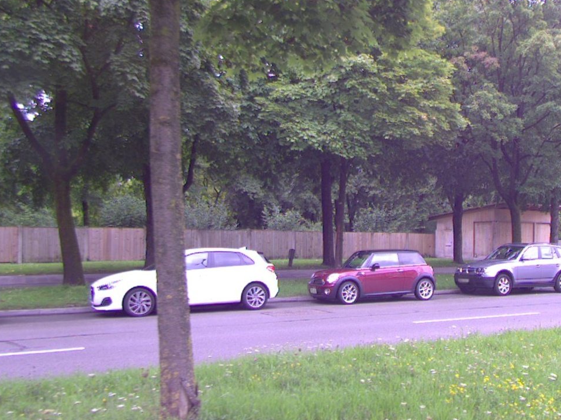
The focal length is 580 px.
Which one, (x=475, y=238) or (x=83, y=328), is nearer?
(x=83, y=328)

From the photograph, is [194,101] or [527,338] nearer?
[527,338]

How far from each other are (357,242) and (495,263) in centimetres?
2293

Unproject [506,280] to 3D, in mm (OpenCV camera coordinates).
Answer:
(7077, 2127, 17211)

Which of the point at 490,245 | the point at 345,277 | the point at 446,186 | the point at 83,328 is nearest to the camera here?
the point at 83,328

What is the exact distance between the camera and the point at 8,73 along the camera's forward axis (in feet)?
40.1

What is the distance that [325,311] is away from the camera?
480 inches

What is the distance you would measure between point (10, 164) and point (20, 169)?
720 millimetres

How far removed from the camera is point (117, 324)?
10.9m

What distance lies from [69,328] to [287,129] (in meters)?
9.28

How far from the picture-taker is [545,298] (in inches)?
560

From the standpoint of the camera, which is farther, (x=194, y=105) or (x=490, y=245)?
(x=490, y=245)

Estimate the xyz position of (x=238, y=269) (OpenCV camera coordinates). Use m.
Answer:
(-0.95, 1.36, 13.96)

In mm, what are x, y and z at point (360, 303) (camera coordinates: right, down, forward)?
(1982, 2202, 13913)

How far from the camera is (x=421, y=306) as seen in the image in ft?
42.3

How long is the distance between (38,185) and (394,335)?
57.6 ft

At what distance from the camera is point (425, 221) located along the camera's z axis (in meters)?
46.9

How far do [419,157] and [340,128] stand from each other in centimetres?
989

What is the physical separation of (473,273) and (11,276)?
14.8 metres

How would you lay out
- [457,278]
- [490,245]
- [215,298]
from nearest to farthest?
[215,298]
[457,278]
[490,245]

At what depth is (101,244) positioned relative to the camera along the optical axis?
3330cm

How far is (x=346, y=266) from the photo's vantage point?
15114mm

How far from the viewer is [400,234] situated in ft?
136
